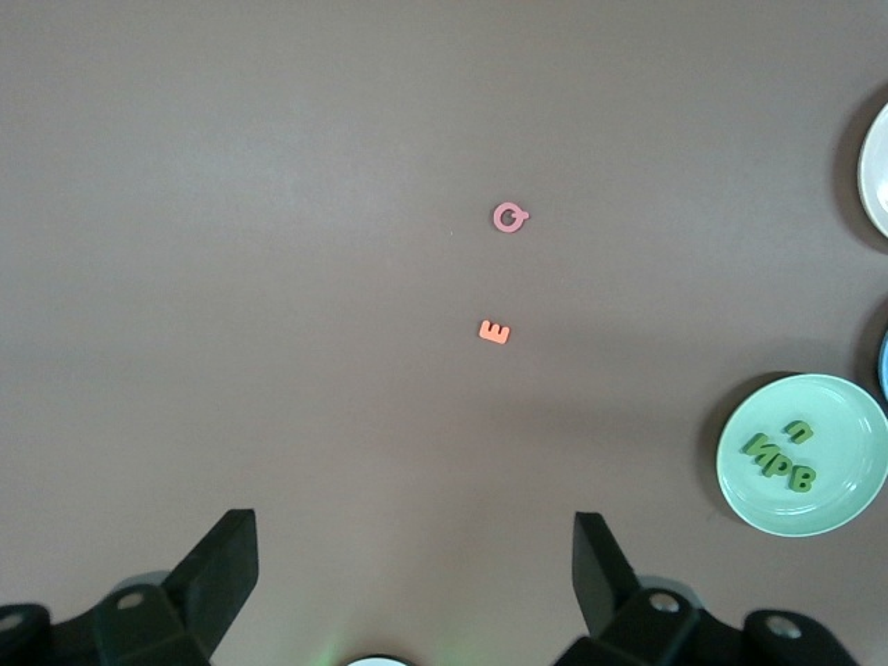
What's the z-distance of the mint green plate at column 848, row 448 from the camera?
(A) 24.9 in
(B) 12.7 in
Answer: A
